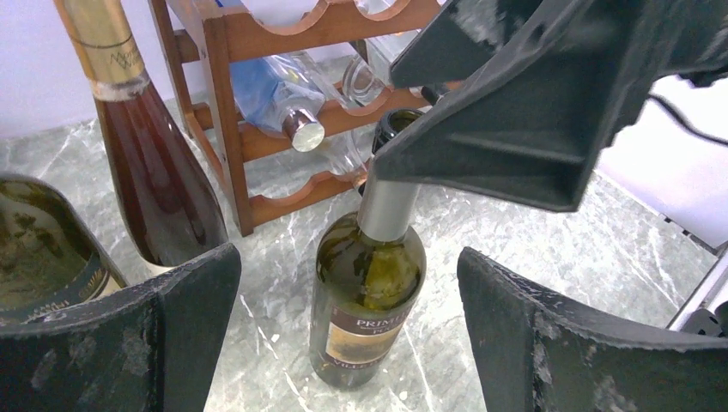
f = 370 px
Q1. If one sentence says the wine rack seen at (x=223, y=38) is not left of centre and another says the wine rack seen at (x=223, y=38) is not right of centre, which sentence is correct, the first or the second?
A1. The second

Q2. The wine rack seen at (x=223, y=38) would linger in the frame longest under a pan in which direction, right or left?
A2. Left

